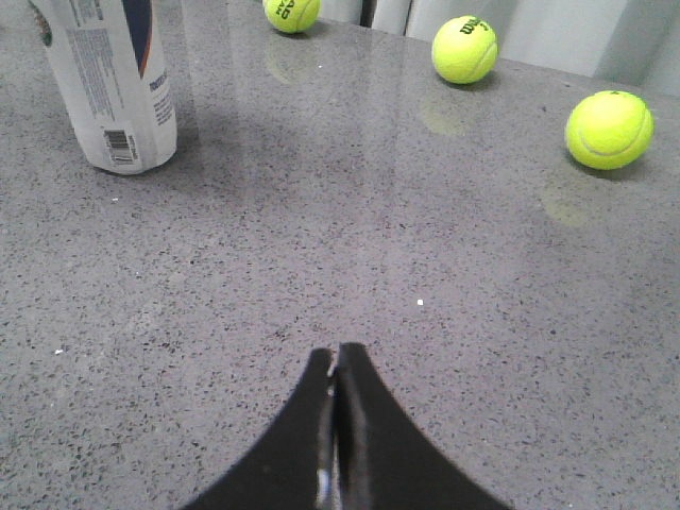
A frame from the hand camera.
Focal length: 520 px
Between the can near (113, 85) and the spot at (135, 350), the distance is 7 in.
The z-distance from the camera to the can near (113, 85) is 14 in.
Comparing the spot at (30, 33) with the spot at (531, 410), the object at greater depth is the spot at (30, 33).
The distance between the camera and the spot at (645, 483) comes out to 10 in.
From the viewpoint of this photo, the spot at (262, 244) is 14 in away.
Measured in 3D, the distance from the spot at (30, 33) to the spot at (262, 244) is 17 in.
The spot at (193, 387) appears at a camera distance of 11 in.
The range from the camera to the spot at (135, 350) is 11 in.
